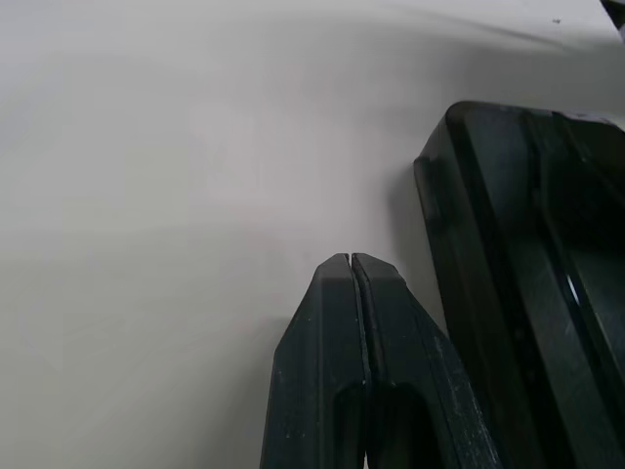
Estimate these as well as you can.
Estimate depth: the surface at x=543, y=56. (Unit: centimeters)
20.2 cm
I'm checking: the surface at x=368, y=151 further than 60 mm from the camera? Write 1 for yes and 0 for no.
1
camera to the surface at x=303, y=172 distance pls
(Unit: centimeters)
13.1 cm
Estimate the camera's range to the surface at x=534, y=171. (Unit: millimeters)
117 mm
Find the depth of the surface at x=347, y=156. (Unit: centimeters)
13.8 cm
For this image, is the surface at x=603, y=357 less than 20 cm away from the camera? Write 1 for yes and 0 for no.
1
